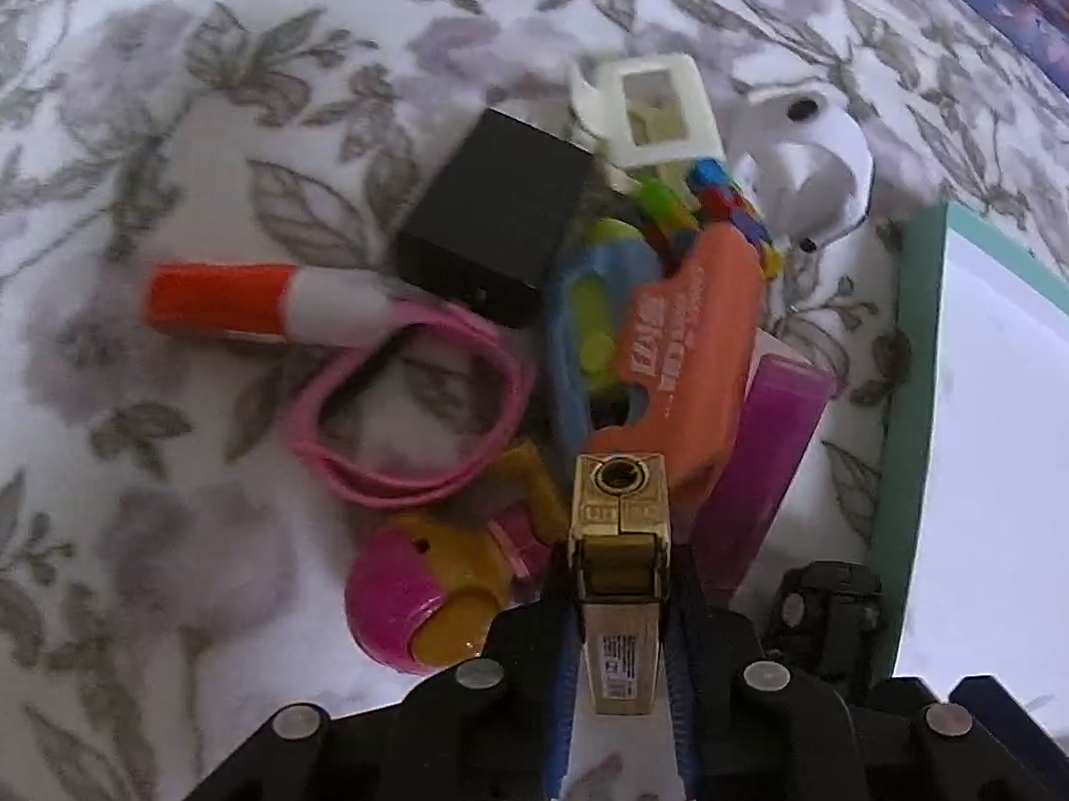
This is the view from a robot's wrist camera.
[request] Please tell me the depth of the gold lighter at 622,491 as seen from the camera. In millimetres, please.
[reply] about 100 mm
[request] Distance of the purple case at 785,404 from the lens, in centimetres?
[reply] about 13.5 cm
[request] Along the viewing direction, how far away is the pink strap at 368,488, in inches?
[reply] about 5.5 in
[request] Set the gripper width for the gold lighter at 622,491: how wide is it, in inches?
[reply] about 0.6 in
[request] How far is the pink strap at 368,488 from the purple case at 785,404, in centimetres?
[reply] about 10.4 cm
